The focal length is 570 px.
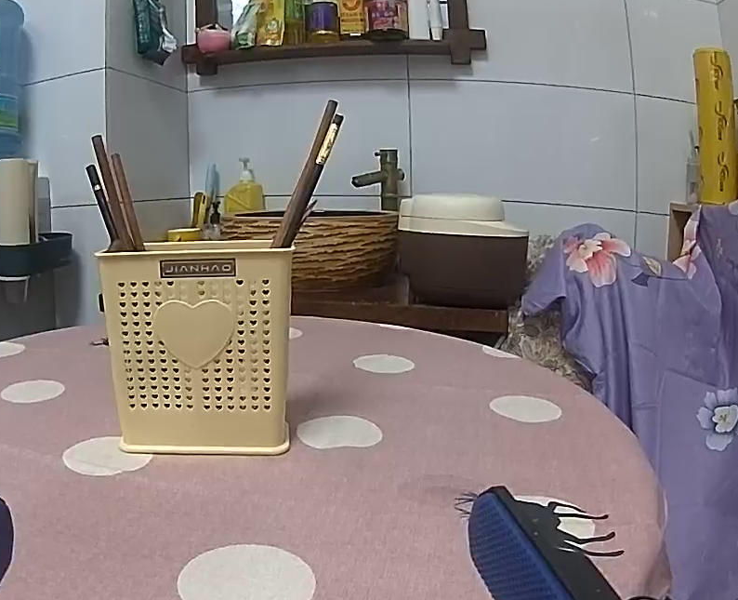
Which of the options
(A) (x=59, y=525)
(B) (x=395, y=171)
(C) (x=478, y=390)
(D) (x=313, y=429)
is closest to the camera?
(A) (x=59, y=525)

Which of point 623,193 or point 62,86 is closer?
point 62,86

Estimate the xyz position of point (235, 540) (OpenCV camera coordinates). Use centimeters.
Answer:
(-7.3, 13.9, 30.2)

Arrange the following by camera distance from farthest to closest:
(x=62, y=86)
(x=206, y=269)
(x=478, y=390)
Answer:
(x=62, y=86), (x=478, y=390), (x=206, y=269)

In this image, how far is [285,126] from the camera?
142.5cm

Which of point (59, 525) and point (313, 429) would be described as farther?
point (313, 429)

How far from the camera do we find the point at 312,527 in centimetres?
32.4

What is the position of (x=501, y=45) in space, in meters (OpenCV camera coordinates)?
(0.360, -0.635, 1.322)

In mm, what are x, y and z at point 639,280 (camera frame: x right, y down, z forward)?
(472, -38, 912)

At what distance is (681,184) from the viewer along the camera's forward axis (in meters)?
1.325

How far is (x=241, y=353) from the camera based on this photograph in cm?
39.9

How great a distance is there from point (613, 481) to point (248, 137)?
1292 millimetres

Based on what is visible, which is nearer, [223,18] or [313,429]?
[313,429]

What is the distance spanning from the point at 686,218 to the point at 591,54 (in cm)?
46.2

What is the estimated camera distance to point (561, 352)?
94.5 cm

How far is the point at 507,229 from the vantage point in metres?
0.933

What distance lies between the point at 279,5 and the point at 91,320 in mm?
893

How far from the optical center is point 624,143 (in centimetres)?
132.9

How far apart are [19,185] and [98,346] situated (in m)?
0.448

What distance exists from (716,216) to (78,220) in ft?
4.550

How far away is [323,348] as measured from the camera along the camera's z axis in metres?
0.713

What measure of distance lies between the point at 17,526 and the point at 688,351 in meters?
1.022

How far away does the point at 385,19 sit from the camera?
48.28 inches
